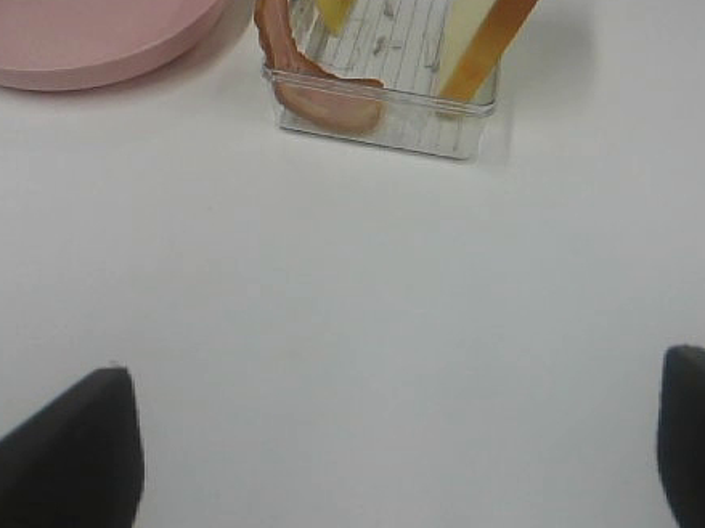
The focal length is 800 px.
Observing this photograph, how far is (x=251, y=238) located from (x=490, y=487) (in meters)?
0.176

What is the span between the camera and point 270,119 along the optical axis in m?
0.483

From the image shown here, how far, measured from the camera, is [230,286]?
1.364 ft

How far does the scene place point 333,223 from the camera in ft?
1.446

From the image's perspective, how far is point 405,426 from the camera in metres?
0.376

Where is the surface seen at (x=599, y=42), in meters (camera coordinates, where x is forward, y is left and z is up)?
(0.536, -0.169, 0.152)

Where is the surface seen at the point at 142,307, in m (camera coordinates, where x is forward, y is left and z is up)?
(0.408, 0.104, -0.021)

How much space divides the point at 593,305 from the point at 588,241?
1.66 inches

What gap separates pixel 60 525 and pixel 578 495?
0.303m

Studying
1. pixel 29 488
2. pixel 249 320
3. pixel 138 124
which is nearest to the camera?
pixel 29 488

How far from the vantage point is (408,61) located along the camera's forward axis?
51.7 centimetres

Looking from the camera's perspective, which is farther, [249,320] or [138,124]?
[138,124]

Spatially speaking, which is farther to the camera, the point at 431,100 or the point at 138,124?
the point at 138,124

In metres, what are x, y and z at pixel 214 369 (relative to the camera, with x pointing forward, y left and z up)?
(0.389, 0.065, -0.050)

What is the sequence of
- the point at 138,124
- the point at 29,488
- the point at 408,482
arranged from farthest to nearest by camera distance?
the point at 138,124 > the point at 408,482 > the point at 29,488

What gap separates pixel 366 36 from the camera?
0.530 m

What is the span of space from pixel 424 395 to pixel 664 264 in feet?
0.513

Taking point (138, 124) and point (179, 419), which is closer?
point (179, 419)

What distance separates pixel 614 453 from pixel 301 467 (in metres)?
0.142

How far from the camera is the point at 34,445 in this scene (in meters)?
0.096

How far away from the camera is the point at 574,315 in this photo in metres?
0.412

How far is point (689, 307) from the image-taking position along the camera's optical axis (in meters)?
0.417

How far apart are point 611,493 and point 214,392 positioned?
18.4 cm
